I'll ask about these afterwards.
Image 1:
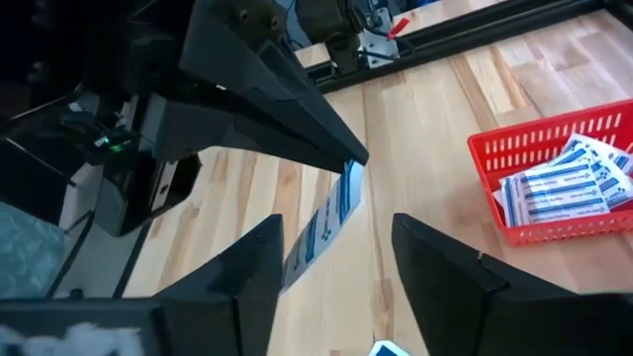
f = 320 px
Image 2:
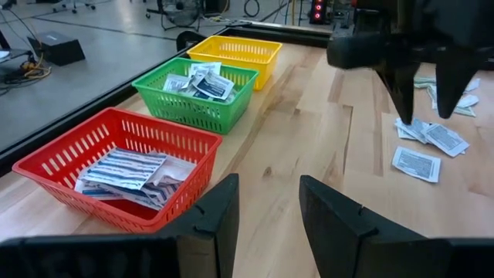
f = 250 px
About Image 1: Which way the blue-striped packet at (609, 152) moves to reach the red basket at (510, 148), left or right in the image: left.
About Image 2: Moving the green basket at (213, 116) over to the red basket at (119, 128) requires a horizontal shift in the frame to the left.
